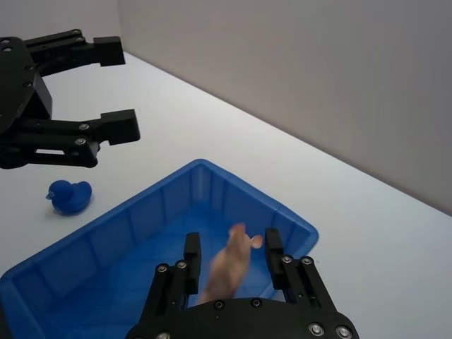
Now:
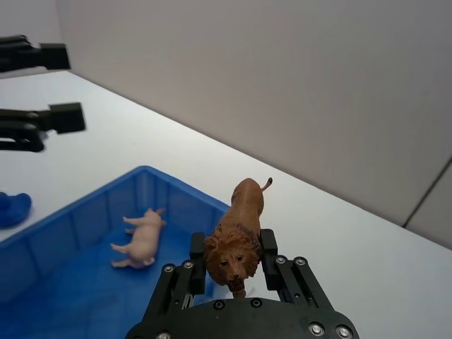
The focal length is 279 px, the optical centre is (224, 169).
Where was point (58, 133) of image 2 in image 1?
[111, 144]
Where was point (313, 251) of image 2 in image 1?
[385, 264]
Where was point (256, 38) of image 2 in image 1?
[328, 11]
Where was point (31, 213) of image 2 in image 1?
[91, 201]
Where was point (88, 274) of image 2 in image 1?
[144, 270]
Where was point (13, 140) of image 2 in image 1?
[63, 153]
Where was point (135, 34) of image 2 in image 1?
[193, 13]
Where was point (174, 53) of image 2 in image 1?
[233, 31]
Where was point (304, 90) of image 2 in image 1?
[386, 72]
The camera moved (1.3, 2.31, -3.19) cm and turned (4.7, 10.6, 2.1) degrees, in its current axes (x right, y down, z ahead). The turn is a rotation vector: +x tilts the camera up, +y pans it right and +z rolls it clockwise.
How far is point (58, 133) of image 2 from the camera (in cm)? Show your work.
In image 1: (111, 144)
Lens distortion: small
Corrected for the turn = (111, 144) rotated by (-4.7, -10.6, -2.1) degrees = (45, 171)
Parallax in y = 171 - 133 = 38 px
Pixels from centre = 171 - 169 = 2 px
Depth = (focal length * move down - pixels from centre * move ahead) / parallax = (279 * 2.31 - 2 * (-3.19)) / 38 = (644.49 - (-6.38)) / 38 = 650.87 / 38 = 17.1 cm
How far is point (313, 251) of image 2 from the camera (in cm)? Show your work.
In image 1: (385, 264)
Lens distortion: small
Corrected for the turn = (385, 264) rotated by (-4.7, -10.6, -2.1) degrees = (329, 276)
Parallax in y = 276 - 251 = 25 px
Pixels from centre = 276 - 169 = 107 px
Depth = (focal length * move down - pixels from centre * move ahead) / parallax = (279 * 2.31 - 107 * (-3.19)) / 25 = (644.49 - (-341.33)) / 25 = 985.82 / 25 = 39.4 cm
